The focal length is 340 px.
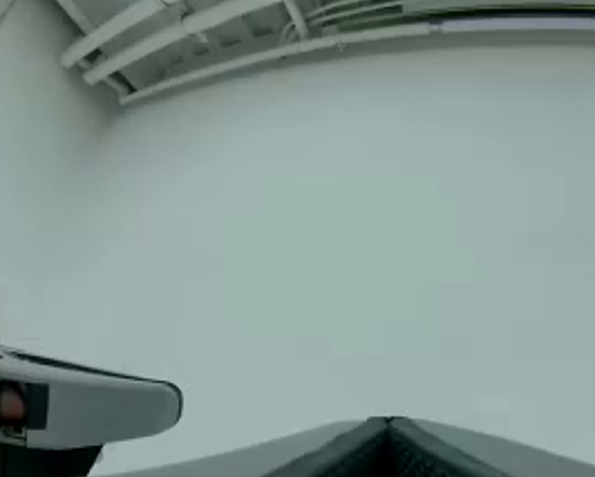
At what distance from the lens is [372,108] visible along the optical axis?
3.647ft

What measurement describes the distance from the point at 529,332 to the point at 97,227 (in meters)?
1.753

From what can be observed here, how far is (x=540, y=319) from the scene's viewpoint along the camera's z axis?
0.598 meters

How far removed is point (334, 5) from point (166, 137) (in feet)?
3.141

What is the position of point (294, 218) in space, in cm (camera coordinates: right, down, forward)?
(-1.1, -6.1, 104.4)

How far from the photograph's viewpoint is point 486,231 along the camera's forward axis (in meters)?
0.745

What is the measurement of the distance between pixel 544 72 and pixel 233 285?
4.028 feet

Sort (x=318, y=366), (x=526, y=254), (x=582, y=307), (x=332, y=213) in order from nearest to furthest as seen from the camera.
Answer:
(x=582, y=307)
(x=526, y=254)
(x=318, y=366)
(x=332, y=213)

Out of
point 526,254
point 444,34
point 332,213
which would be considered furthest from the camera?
point 444,34

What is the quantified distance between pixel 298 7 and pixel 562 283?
54.46 inches

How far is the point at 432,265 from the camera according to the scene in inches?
30.55

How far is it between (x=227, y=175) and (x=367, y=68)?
2.203 feet

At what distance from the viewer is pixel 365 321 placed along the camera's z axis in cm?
79.9

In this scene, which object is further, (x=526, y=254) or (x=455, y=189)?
(x=455, y=189)

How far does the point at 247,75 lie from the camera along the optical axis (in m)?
1.583

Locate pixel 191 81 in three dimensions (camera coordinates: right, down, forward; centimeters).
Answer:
(-60.3, -83.5, 181.5)

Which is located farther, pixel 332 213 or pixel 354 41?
pixel 354 41

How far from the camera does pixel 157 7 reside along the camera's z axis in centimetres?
134.7

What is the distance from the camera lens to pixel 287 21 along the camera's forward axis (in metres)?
1.486

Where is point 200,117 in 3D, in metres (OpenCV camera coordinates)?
(-0.463, -0.550, 1.577)

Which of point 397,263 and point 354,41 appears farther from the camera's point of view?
point 354,41

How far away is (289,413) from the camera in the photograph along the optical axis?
0.789 m

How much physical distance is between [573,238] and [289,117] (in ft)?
3.447
